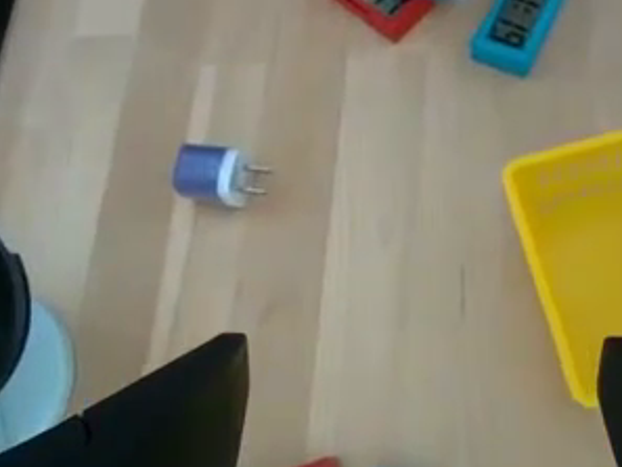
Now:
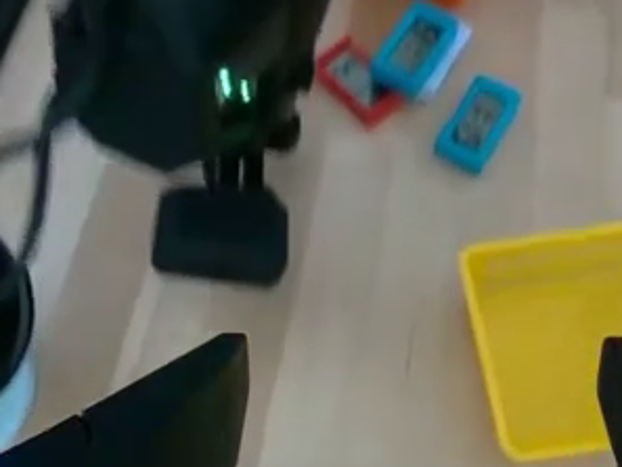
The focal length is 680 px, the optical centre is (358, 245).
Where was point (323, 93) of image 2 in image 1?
[337, 9]
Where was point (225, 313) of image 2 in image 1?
[256, 272]
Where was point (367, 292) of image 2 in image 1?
[409, 227]
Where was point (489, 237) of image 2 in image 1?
[544, 147]
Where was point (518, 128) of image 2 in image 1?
[569, 14]
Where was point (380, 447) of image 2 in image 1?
[438, 398]
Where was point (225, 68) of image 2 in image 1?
moved
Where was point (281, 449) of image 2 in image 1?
[330, 410]
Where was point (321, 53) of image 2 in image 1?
out of view
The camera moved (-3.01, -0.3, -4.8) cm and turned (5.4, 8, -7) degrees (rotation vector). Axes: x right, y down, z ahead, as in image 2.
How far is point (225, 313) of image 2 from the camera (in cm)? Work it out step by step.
In image 1: (256, 272)
Lens distortion: small
Without the rotation = (256, 272) rotated by (-5.4, -8, 7) degrees = (149, 319)
Disparity in x = 149 − 225 = -76 px
Pixels from centre = 149 − 358 = -209 px
Depth = (focal length × move right − pixels from centre × move ahead) ÷ disparity = (680 × (-3.01) − (-209) × (-4.8)) ÷ (-76) = (-2046.8 − 1003.2) ÷ (-76) = -3050 ÷ (-76) = 40.1 cm
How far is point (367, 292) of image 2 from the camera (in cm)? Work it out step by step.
In image 1: (409, 227)
Lens distortion: small
Without the rotation = (409, 227) rotated by (-5.4, -8, 7) degrees = (312, 292)
Disparity in x = 312 − 367 = -55 px
Pixels from centre = 312 − 358 = -46 px
Depth = (focal length × move right − pixels from centre × move ahead) ÷ disparity = (680 × (-3.01) − (-46) × (-4.8)) ÷ (-55) = (-2046.8 − 220.8) ÷ (-55) = -2267.6 ÷ (-55) = 41.2 cm
